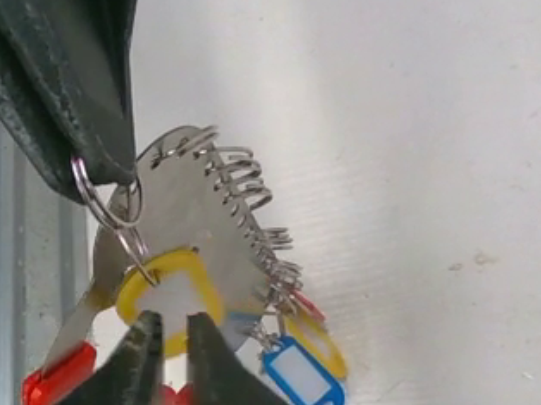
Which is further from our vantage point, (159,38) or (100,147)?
(159,38)

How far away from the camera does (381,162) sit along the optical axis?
14.48 inches

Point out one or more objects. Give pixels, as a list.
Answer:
- yellow-tagged key [167, 281]
- blue-tagged key [300, 378]
- keyring [214, 188]

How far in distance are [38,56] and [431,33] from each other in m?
0.323

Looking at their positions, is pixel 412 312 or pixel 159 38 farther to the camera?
pixel 159 38

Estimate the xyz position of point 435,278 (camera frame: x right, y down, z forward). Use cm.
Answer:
(7.9, 3.7, 33.8)

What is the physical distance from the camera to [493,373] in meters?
0.316

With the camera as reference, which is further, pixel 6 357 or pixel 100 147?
pixel 6 357

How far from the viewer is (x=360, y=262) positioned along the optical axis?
0.346 metres

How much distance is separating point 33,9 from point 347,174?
10.76 inches

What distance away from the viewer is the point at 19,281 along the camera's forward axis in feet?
1.210

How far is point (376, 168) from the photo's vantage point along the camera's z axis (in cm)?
36.7

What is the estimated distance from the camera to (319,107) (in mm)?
388

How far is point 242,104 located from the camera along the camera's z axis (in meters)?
0.395

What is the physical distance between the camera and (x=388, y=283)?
1.115 feet

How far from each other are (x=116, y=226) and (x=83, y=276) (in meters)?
0.245

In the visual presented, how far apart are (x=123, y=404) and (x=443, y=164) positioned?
0.298 meters

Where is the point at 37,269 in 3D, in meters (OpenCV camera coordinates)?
(-0.134, 0.038, 0.370)
